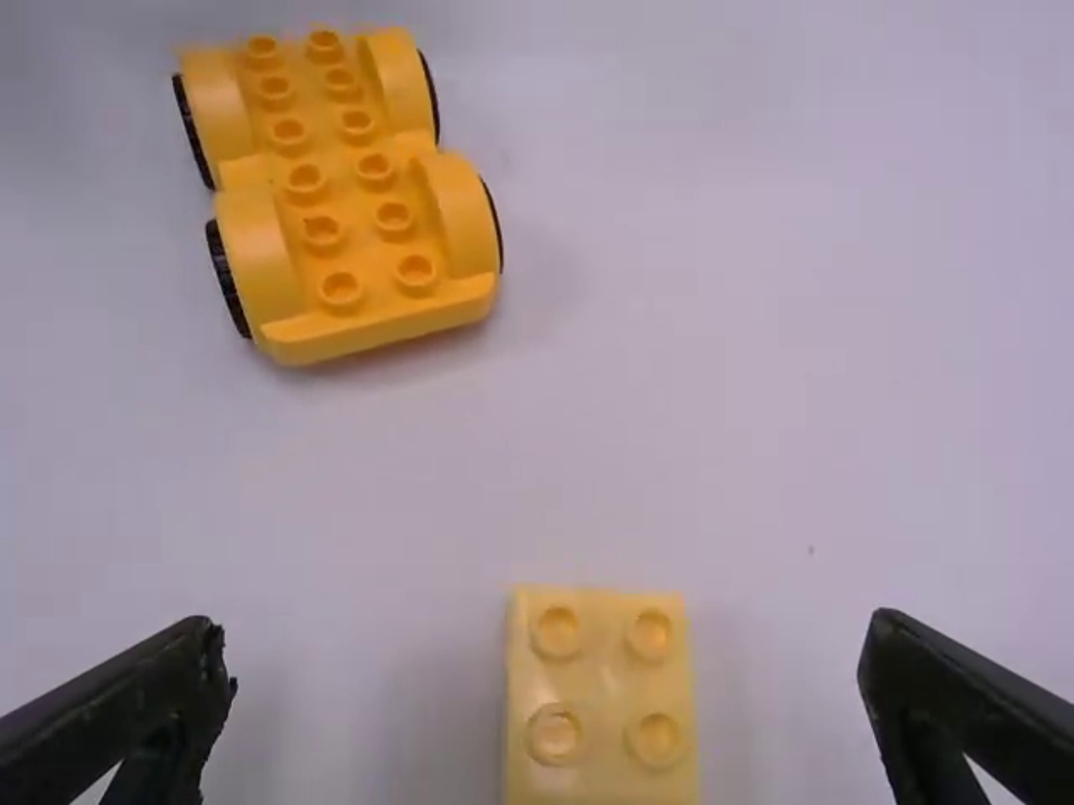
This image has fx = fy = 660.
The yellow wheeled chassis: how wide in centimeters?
roughly 5.4 centimetres
